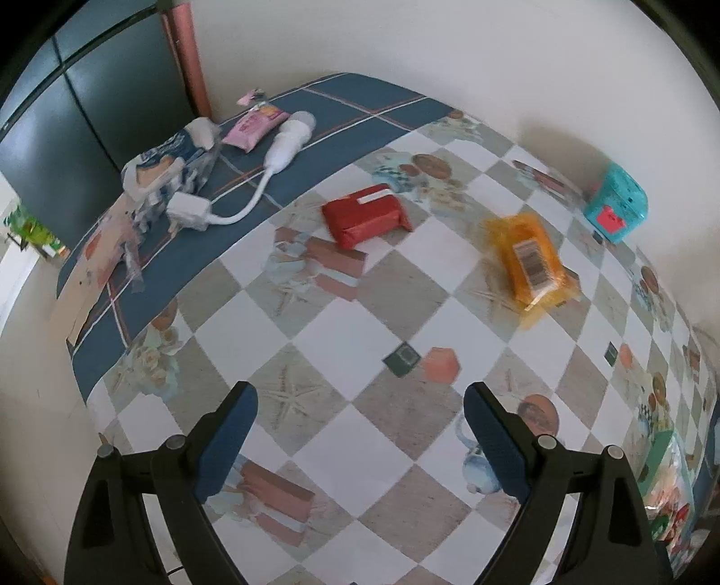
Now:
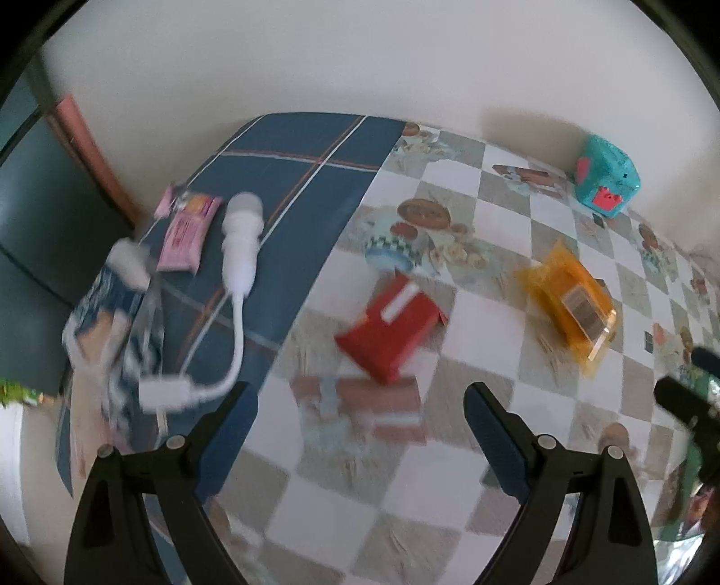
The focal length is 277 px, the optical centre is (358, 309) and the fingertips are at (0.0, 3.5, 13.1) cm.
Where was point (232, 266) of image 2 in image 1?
[276, 150]
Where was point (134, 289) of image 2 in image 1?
[198, 147]
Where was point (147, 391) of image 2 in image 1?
[177, 198]
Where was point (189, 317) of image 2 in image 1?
[229, 177]
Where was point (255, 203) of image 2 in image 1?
[311, 121]
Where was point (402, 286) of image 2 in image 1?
[382, 189]
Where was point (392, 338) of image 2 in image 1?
[357, 214]
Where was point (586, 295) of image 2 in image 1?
[537, 248]
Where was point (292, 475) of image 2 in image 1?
[241, 289]
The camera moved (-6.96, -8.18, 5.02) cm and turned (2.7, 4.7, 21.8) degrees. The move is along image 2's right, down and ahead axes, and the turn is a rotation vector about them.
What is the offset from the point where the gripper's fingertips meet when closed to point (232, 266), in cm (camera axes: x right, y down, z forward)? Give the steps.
Same point in image 1: (276, 150)
Lens distortion: too large to triangulate
Estimated depth ≈ 21.8 cm
Right of the camera ≈ -10.8 cm
Down from the camera ≈ -3.7 cm
Offset = (right, down, depth) - fingertips = (-10.8, -3.7, 21.8) - (0.0, 3.5, 13.1) = (-10.8, -7.2, 8.7) cm
Between the fingers? no
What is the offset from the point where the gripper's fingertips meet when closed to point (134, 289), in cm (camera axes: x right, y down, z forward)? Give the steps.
Same point in image 1: (198, 147)
Lens distortion: too large to triangulate
Estimated depth ≈ 20.4 cm
Right of the camera ≈ -22.0 cm
Down from the camera ≈ -2.0 cm
Offset = (right, down, depth) - fingertips = (-22.0, -2.0, 20.4) - (0.0, 3.5, 13.1) = (-22.0, -5.5, 7.3) cm
Between the fingers? no
